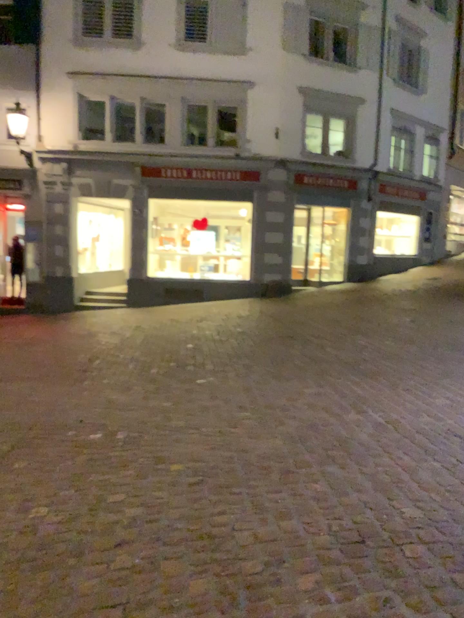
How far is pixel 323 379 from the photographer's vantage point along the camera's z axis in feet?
15.5

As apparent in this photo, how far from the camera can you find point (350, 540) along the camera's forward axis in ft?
6.99

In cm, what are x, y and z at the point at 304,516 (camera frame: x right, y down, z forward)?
(33, 98, 235)

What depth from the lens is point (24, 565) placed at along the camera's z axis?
218 cm

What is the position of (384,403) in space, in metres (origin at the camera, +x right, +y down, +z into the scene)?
(1.16, 0.76, 3.90)

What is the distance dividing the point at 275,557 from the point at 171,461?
121 cm

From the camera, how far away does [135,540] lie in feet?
7.48

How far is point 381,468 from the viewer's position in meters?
2.80

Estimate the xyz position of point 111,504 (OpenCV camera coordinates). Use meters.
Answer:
(-0.61, 1.03, 2.64)

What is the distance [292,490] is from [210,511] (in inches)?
17.4

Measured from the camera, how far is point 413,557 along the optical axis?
1985 millimetres

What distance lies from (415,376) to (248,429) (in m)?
1.76

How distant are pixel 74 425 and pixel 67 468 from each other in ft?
2.81

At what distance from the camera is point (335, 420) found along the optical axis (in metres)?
3.63

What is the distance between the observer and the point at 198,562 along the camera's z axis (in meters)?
2.08

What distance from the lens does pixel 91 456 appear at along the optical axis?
3330 mm
